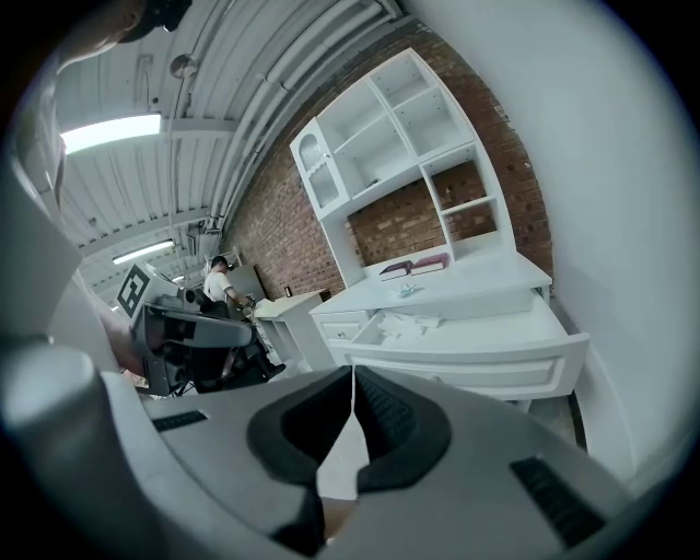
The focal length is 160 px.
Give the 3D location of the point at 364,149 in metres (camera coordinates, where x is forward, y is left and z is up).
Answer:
(0.886, -0.079, 0.864)

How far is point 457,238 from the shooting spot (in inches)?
36.08

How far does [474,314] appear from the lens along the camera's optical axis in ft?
1.536

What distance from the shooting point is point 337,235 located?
3.858ft

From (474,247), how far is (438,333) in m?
0.613

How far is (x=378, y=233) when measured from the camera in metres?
1.213

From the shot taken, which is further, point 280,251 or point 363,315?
point 280,251

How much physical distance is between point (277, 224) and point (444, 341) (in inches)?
82.80

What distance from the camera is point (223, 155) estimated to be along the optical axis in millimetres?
1365

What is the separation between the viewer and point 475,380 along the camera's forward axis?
9.71 inches

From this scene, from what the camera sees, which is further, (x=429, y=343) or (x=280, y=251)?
(x=280, y=251)

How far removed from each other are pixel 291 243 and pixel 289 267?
1.133 feet

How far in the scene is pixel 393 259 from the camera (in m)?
1.162

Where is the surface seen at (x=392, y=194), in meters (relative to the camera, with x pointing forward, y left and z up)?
(1.046, -0.275, 0.621)

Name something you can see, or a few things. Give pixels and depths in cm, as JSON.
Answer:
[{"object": "wrapper", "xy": [408, 290], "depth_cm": 57.6}]

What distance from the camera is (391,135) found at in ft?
2.588

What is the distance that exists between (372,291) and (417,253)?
18.55 inches

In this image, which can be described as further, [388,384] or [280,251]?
[280,251]
